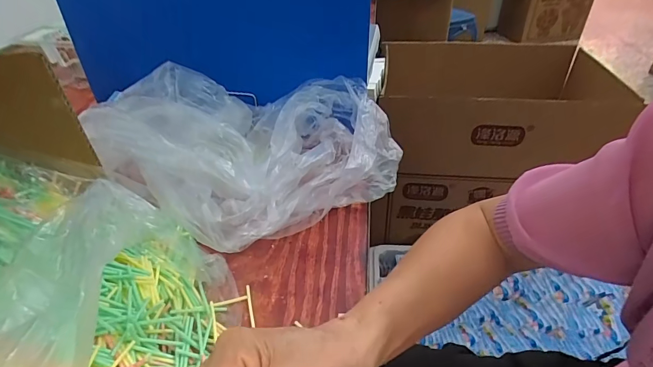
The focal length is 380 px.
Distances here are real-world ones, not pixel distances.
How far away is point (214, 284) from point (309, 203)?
177 mm

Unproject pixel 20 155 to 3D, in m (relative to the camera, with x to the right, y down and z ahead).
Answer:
(-0.375, -0.034, 0.465)

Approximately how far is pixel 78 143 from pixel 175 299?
22.5 cm

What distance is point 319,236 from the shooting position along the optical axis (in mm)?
537

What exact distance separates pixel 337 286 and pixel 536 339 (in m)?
0.587

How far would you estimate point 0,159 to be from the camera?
0.450 metres

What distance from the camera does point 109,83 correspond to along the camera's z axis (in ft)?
2.767

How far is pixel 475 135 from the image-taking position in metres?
0.836

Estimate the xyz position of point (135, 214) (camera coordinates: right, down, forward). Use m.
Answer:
(-0.222, 0.036, 0.442)

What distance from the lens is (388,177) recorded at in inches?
23.62

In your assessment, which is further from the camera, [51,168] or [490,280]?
[51,168]

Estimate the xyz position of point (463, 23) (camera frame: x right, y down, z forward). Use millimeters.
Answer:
(788, -921, 2183)

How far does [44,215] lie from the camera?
45.7cm

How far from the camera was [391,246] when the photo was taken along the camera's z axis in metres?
1.041

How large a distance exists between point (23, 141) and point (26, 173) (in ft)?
0.136

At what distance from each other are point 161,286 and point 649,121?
1.518ft

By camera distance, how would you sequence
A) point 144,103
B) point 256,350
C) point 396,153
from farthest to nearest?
point 396,153, point 144,103, point 256,350

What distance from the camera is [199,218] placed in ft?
1.482

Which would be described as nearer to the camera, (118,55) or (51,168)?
(51,168)

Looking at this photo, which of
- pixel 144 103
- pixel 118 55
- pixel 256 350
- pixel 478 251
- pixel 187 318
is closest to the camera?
pixel 256 350

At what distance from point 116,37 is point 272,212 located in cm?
50.2

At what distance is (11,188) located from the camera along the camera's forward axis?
0.441m

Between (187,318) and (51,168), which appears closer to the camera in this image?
(187,318)
